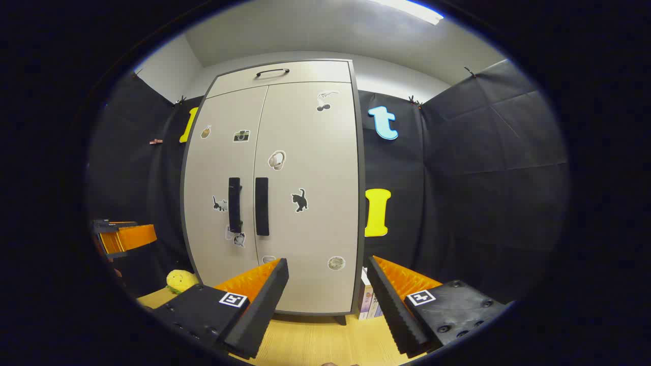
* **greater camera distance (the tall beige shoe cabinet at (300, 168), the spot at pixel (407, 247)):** The spot at pixel (407, 247).
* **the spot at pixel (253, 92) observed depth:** 0.426 metres.
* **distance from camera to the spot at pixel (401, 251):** 0.819 metres.
